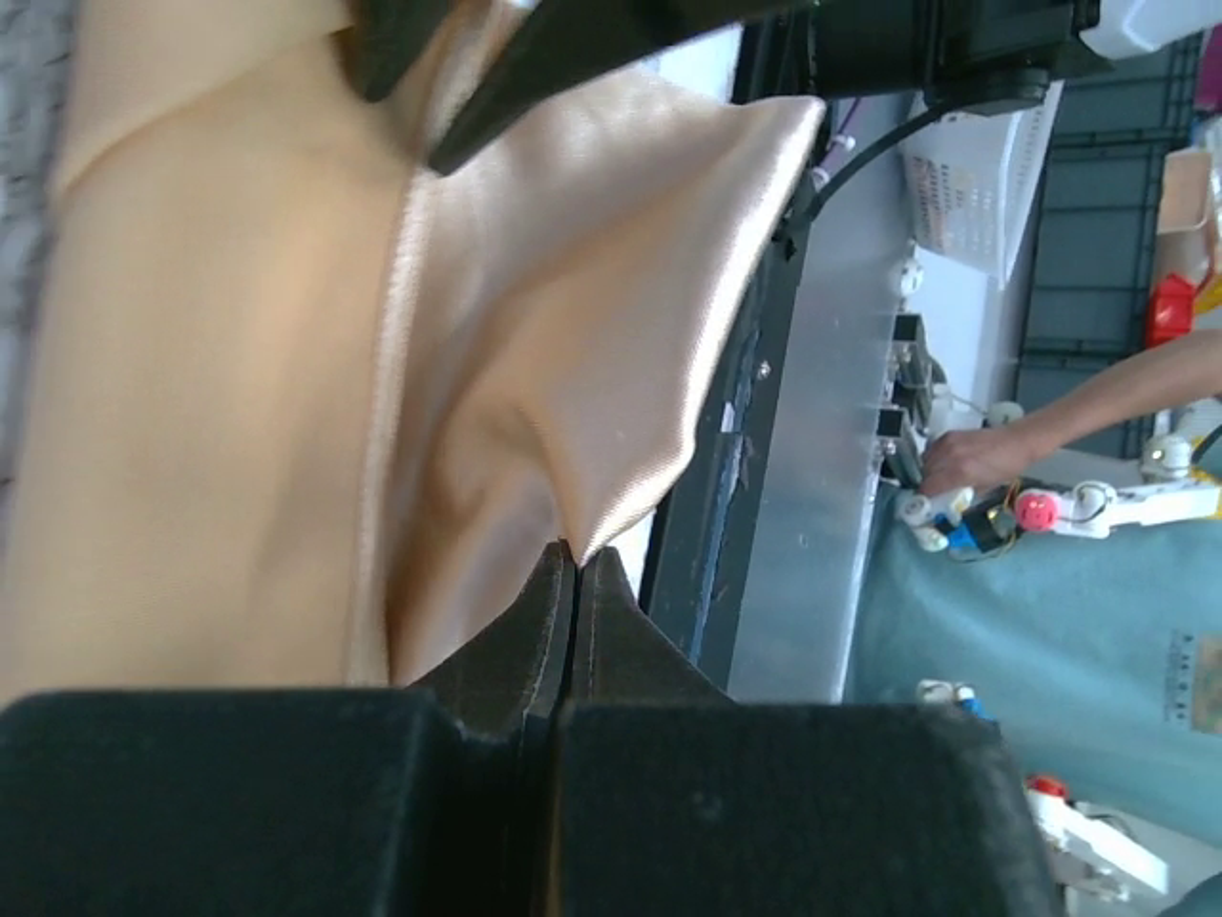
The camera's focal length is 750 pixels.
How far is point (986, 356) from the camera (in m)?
2.190
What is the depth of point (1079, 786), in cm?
85.0
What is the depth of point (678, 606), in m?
0.365
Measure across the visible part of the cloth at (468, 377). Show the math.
Physical size ≈ 10.8 cm
Edge pixels: (44, 324), (699, 407)
Size in pixels = √((699 − 44)² + (407 − 324)²) = 660 px
